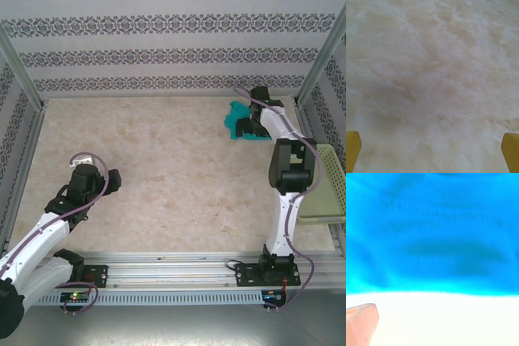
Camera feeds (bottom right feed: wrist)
how far left right up down to get on the t-shirt seen at (450, 230)
I need it in m. Round it. Just the number. Positive means right and down.
Answer:
(0.00, -0.03)
What's the distance to the t-shirt seen at (450, 230) from the camera position? I need it in m. Round it. Just the number.
Answer:
0.13
